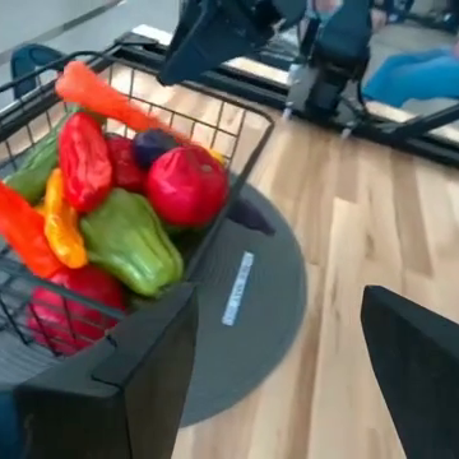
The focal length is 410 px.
> Advance the TCP 0.6 metres along its approach direction: would it remain short of the purple eggplant at pixel [154, 140]? (Y/N)
N.
> How much should the hand move in the plane perpendicular to the gripper's axis to point right at the purple eggplant at pixel [154, 140], in m?
left 0.095 and up 0.008
> The pepper at pixel [1, 205]: nearer than 0.1 metres to the end effector's fingertips? (Y/N)
N.
